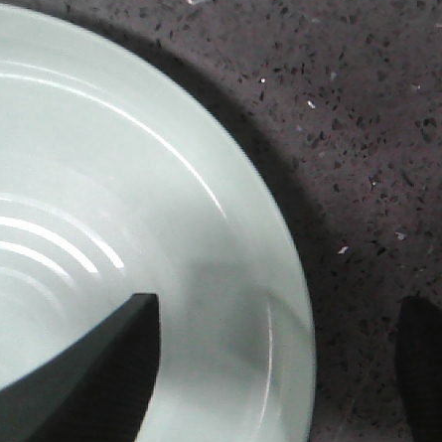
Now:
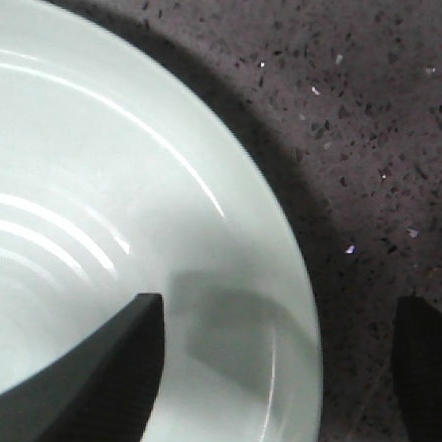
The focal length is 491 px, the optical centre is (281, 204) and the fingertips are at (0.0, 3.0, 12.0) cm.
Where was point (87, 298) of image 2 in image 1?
[97, 293]
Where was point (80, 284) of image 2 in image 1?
[91, 279]
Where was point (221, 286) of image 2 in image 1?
[223, 282]
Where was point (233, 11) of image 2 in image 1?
[237, 32]
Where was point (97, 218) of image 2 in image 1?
[108, 217]
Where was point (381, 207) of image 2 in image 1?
[371, 211]
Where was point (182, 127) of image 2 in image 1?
[188, 135]
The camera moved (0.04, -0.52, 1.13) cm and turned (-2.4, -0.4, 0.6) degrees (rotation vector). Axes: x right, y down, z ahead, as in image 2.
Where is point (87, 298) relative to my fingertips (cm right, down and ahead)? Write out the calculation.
Same point in image 1: (97, 293)
Lens distortion: small
Corrected for the turn = (97, 293) rotated by (2.4, 0.4, -0.6) degrees = (103, 274)
Shift in y = 274 − 298 = -24 px
Pixels from centre = 274 − 204 = 70 px
Depth = (focal length × move down − pixels from centre × move ahead) ÷ shift = (491 × (-0.52) − 70 × 1.13) ÷ (-24) = (-255.32 − 79.1) ÷ (-24) = -334.42 ÷ (-24) = 13.9 cm
Right of the camera = (x − centre x) × depth ÷ focal length = (87 − 281) × 13.9 ÷ 491 = -5.5 cm
Down from the camera = (y − centre y) × depth ÷ focal length = (298 − 204) × 13.9 ÷ 491 = 2.7 cm
From the fingertips = (right, down, depth) − fingertips = (-5.5, 2.7, 13.9) − (0.0, 3.0, 12.0) = (-5.5, -0.3, 1.9) cm
Between the fingers? no
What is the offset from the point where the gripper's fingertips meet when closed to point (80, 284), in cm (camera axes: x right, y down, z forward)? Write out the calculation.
Same point in image 1: (91, 279)
Lens distortion: small
Corrected for the turn = (91, 279) rotated by (2.4, 0.4, -0.6) degrees = (97, 260)
Shift in y = 260 − 284 = -24 px
Pixels from centre = 260 − 204 = 56 px
Depth = (focal length × move down − pixels from centre × move ahead) ÷ shift = (491 × (-0.52) − 56 × 1.13) ÷ (-24) = (-255.32 − 63.28) ÷ (-24) = -318.6 ÷ (-24) = 13.3 cm
Right of the camera = (x − centre x) × depth ÷ focal length = (80 − 281) × 13.3 ÷ 491 = -5.4 cm
Down from the camera = (y − centre y) × depth ÷ focal length = (284 − 204) × 13.3 ÷ 491 = 2.2 cm
From the fingertips = (right, down, depth) − fingertips = (-5.4, 2.2, 13.3) − (0.0, 3.0, 12.0) = (-5.4, -0.8, 1.3) cm
Between the fingers? no
